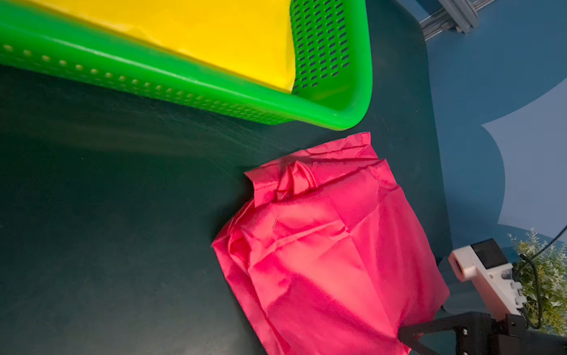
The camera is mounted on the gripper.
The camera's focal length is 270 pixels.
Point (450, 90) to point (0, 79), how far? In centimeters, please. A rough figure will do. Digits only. 75
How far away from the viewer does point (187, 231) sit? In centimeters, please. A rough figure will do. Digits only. 22
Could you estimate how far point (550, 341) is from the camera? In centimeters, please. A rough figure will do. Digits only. 24
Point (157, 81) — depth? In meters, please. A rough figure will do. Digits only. 0.14
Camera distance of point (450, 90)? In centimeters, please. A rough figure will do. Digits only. 65
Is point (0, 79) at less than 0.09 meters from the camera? no
